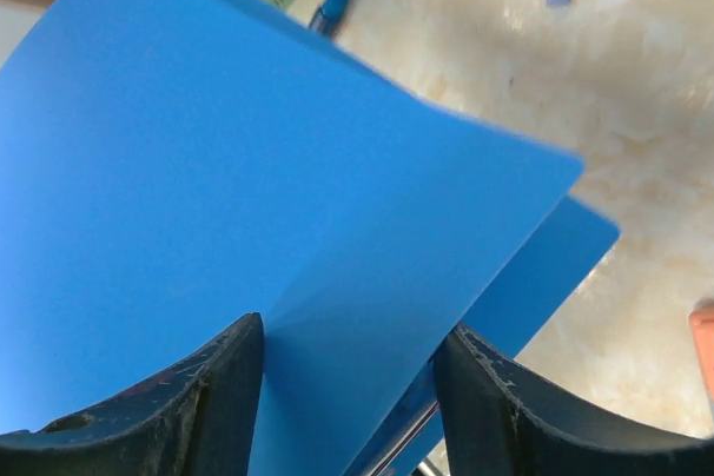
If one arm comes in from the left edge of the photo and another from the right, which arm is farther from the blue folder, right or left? right
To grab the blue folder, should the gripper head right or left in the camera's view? left
